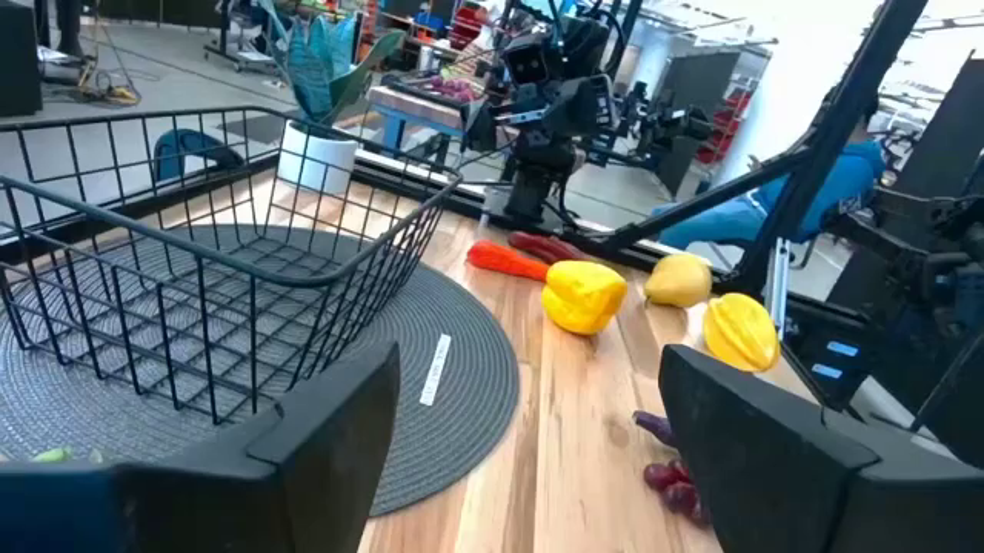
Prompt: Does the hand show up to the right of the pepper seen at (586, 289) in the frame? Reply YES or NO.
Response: NO

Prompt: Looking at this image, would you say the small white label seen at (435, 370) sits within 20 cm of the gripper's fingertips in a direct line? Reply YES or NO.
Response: NO

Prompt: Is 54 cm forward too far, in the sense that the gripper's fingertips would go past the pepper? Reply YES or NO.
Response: YES

